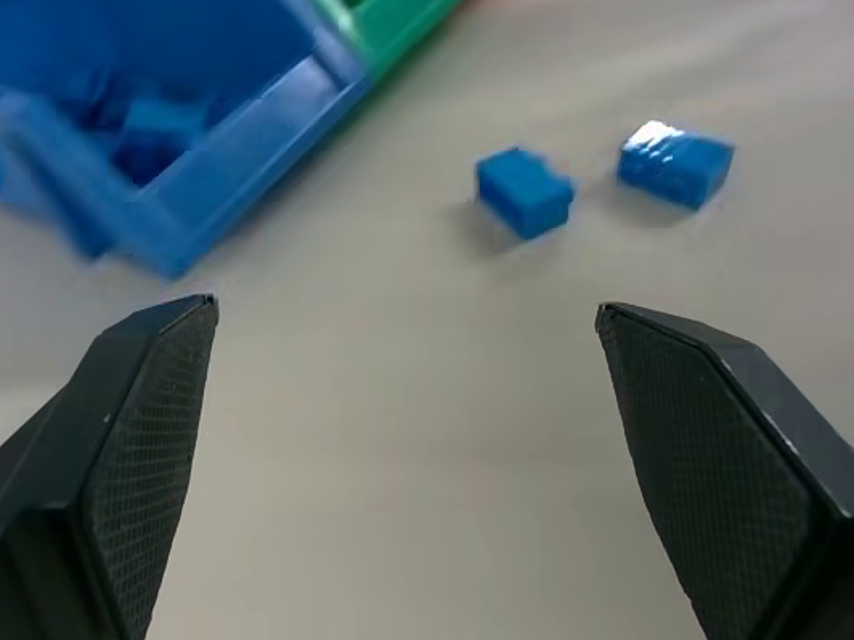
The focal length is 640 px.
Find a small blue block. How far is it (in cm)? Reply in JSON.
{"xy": [530, 198], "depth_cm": 21.7}
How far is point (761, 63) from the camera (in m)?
0.259
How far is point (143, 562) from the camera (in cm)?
6.9
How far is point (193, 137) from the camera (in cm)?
26.9
